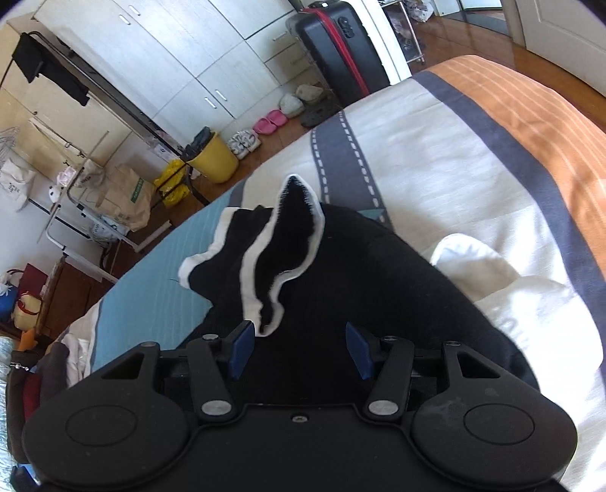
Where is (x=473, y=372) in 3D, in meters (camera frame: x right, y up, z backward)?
(0.055, -0.035, -0.071)

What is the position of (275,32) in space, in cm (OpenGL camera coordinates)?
(-13.7, 132.6, -122.4)

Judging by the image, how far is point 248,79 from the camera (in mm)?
1404

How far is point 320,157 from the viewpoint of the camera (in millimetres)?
331

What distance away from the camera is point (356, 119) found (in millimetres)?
336

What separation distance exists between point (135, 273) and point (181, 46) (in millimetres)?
1404

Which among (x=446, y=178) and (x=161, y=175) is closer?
(x=446, y=178)

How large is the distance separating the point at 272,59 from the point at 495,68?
59.36 inches

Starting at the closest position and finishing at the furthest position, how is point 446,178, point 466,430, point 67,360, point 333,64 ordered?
point 466,430 → point 446,178 → point 67,360 → point 333,64

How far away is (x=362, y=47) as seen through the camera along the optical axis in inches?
28.87

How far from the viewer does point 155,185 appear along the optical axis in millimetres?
1558

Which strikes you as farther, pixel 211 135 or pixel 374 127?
pixel 211 135

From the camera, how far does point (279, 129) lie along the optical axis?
4.811 ft

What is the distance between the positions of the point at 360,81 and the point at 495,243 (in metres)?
0.897

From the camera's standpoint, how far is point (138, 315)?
421 mm

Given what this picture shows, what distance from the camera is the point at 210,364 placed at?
3.00 inches

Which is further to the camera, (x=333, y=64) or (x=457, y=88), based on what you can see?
(x=333, y=64)

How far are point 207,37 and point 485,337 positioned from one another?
1750 millimetres

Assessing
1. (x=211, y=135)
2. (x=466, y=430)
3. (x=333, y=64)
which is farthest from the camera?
(x=211, y=135)

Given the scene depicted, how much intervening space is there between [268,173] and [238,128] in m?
1.465

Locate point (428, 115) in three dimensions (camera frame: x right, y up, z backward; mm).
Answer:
(148, 167, -268)

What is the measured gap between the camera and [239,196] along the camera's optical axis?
39.0cm

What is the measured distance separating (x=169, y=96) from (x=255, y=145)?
24.85 inches
